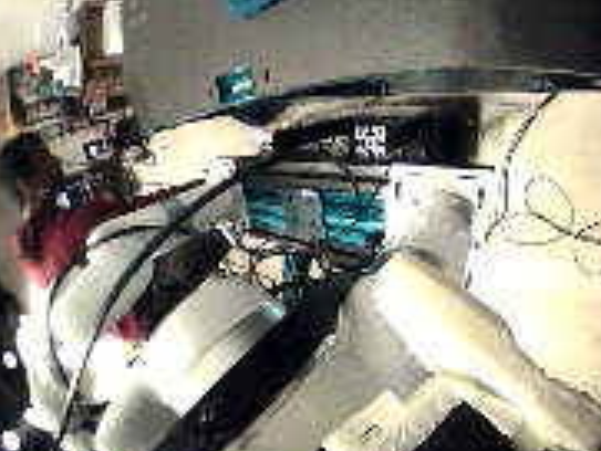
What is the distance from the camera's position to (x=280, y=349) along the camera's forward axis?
14.2cm

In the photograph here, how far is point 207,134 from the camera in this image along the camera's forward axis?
1835mm

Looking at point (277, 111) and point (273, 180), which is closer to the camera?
point (273, 180)

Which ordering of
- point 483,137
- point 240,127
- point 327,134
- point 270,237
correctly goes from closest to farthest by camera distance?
point 270,237 < point 327,134 < point 483,137 < point 240,127

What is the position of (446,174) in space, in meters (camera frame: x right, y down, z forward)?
(0.175, -0.060, 0.266)

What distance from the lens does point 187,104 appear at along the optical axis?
0.44 metres

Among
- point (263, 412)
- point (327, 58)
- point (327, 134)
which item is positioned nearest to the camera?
point (263, 412)

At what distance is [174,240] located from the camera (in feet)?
1.55

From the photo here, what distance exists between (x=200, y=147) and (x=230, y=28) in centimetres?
186.4

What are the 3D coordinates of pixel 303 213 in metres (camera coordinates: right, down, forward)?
(0.005, -0.020, 0.452)

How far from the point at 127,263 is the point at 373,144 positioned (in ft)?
1.37

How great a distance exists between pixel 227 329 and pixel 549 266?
4.117 ft

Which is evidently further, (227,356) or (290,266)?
(290,266)

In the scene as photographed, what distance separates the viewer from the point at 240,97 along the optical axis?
354 millimetres

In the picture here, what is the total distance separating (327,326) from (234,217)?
439mm

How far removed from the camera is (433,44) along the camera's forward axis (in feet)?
0.53

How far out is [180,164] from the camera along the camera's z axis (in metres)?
2.32

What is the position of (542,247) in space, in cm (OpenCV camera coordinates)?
(98.9, 11.4, 74.7)

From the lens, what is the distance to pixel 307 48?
0.24 m

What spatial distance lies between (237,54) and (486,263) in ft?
3.96

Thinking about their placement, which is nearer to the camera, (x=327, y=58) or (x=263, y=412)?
(x=263, y=412)

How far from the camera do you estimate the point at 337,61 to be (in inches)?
8.88

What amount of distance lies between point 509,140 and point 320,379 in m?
1.01
